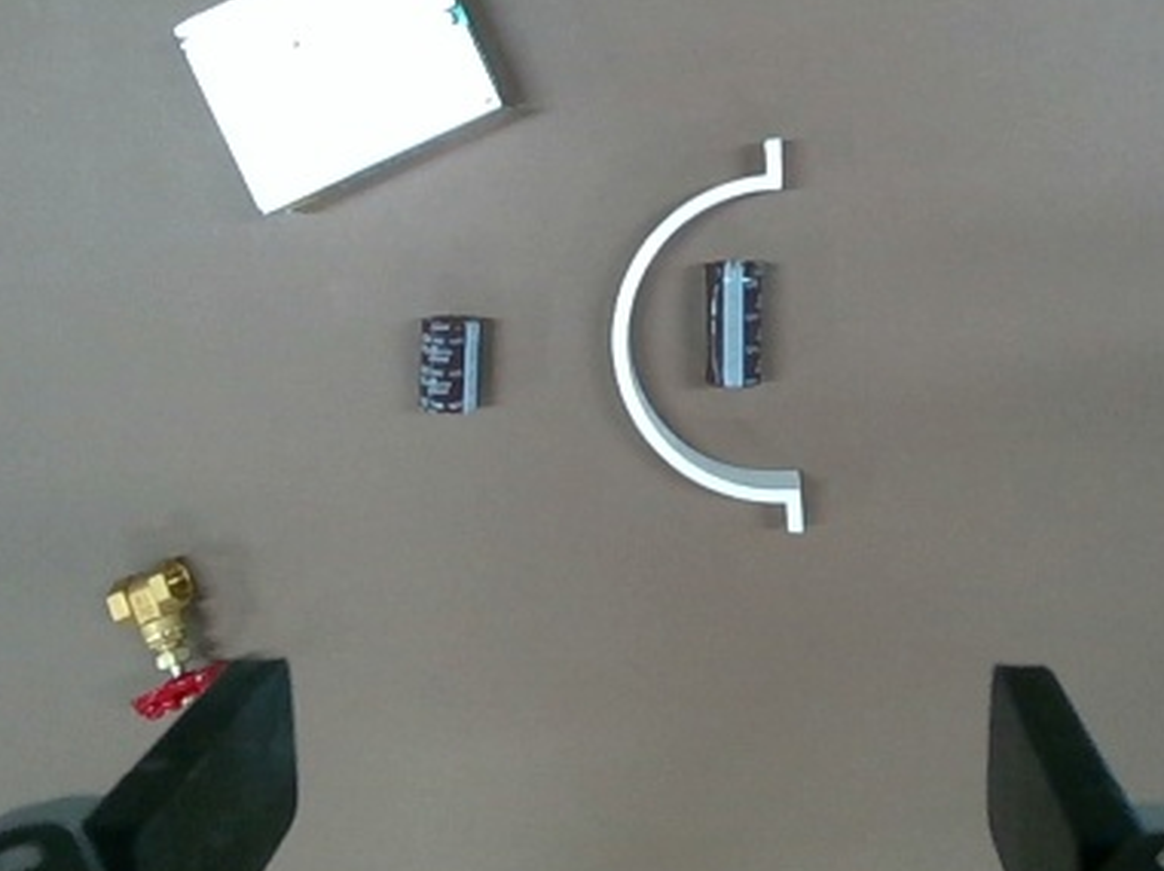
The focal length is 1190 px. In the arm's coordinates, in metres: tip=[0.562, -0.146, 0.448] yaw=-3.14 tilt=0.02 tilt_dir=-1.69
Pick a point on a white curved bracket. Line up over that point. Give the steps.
White curved bracket: pixel (756, 484)
Where the gripper would land: (696, 338)
Error right in the image ~ 0.030 m
Error up in the image ~ -0.075 m
Image right, in the arm's axes = (cos(yaw), sin(yaw)) = (cos(-3.14), sin(-3.14)) = (-1.000, -0.002)
Image up, in the arm's axes = (-sin(yaw), cos(yaw)) = (0.002, -1.000)
Move = error right * image right + error up * image up = 0.030 * (-1.000, -0.002) + (-0.075) * (0.002, -1.000) = (-0.030, 0.075) m
New position = tip + move = (0.562, -0.146) + (-0.030, 0.075) = (0.532, -0.071) m
Distance to move = sqrt((-0.030)**2 + 0.075**2) = 0.081 m
Already lined up (within 0.02 m)? 0.081 >= 0.02, so no
